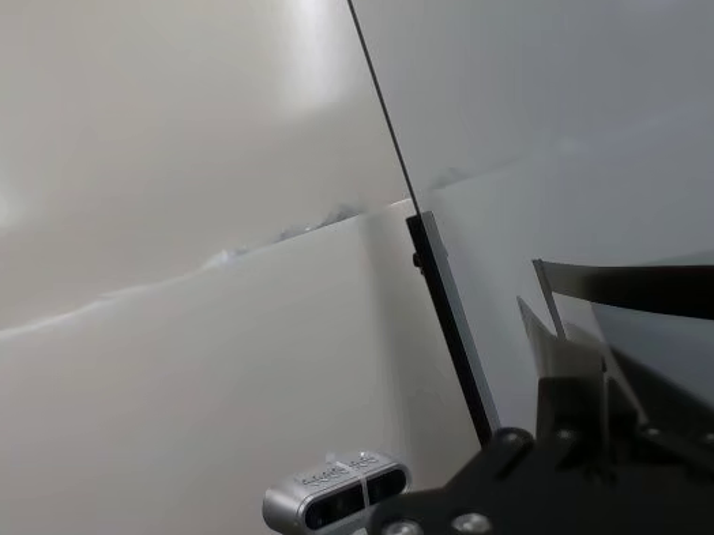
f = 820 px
The surface at (266, 327) and the surface at (124, 384) sit about 20.6 cm from each other.
The distance between the camera and the surface at (146, 531) comes out to 108.7 cm.
The 3D distance between the surface at (23, 238) and the surface at (164, 486) comes to 48.4 cm.
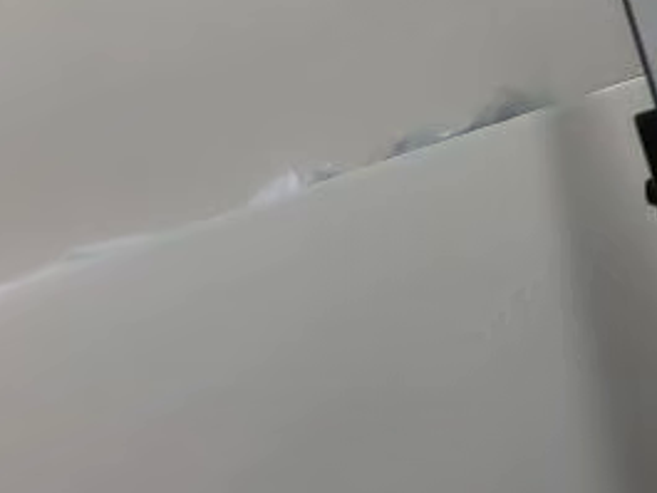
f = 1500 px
The surface at (487, 159) and the surface at (348, 315) sit about 15.5 cm from each other.
The distance between the camera and the surface at (509, 355) comes out to 108.3 cm.
The 3D distance between the surface at (516, 234) and the surface at (417, 345) comes to 10.9 cm.
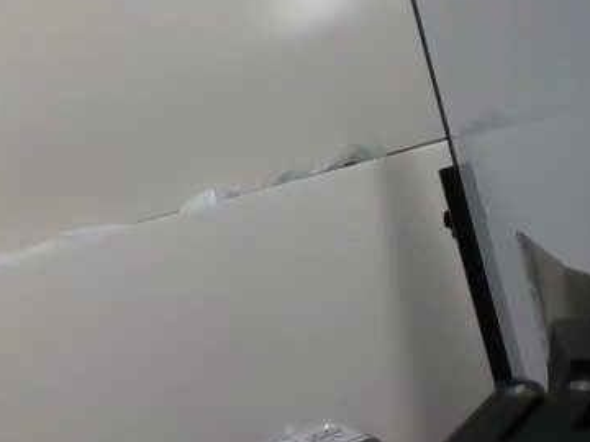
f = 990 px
The surface at (318, 59) and the surface at (59, 53) sit about 34.9 cm from each other.
The distance between the camera and the surface at (54, 354) comes out to 114.1 cm.
The 3D distance between the surface at (264, 316) and the surface at (54, 354) comes to 24.0 cm.
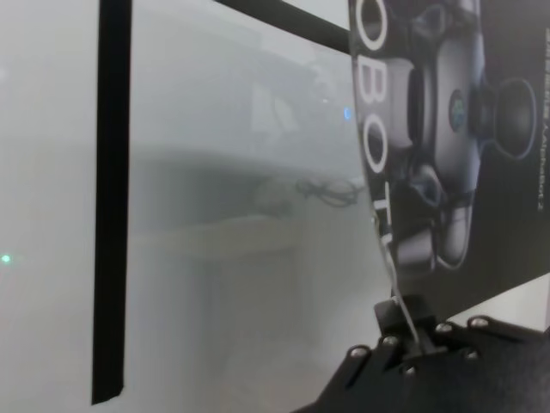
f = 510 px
The surface at (268, 313) and the surface at (245, 348) sit about 2.4 cm from each other.
The distance between the camera and the surface at (223, 167) comes out to 26.9 cm.
The 3D distance between the surface at (78, 50) and the surface at (253, 240) comes to 13.3 cm.
